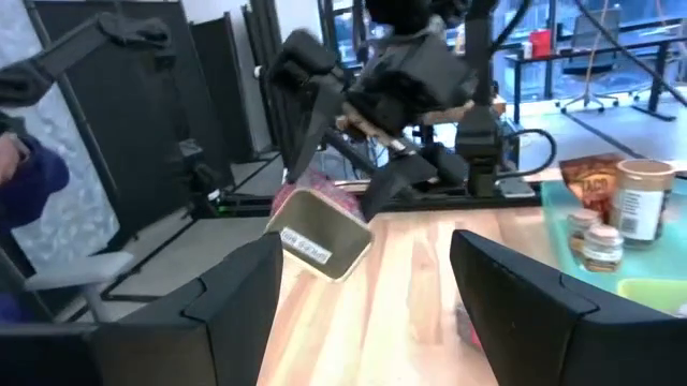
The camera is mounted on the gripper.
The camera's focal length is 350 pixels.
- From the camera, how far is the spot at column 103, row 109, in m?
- approximately 2.61 meters
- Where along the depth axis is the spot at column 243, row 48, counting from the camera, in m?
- approximately 3.75 meters
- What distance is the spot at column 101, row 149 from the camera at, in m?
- approximately 2.60 meters
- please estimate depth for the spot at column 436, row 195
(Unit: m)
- approximately 0.67 meters
